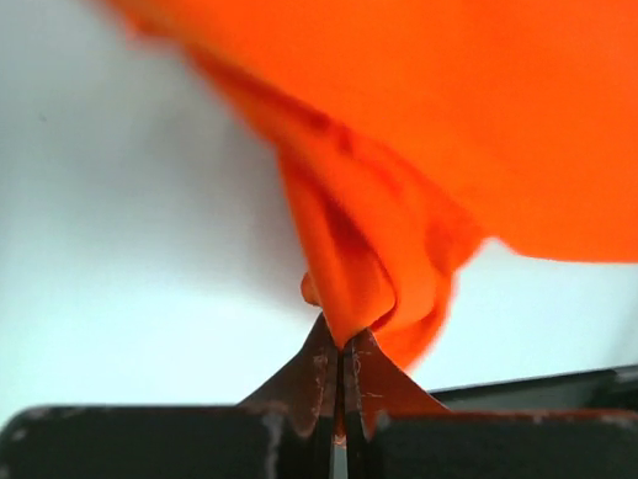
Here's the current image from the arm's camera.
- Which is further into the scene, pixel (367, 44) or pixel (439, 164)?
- pixel (439, 164)
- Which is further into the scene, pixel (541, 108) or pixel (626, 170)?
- pixel (626, 170)
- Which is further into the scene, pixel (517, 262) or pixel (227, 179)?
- pixel (517, 262)
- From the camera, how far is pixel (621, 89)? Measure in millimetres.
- roughly 258 mm
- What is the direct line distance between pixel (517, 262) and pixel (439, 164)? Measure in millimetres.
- roughly 116 mm
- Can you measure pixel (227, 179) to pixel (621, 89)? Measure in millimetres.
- roughly 223 mm
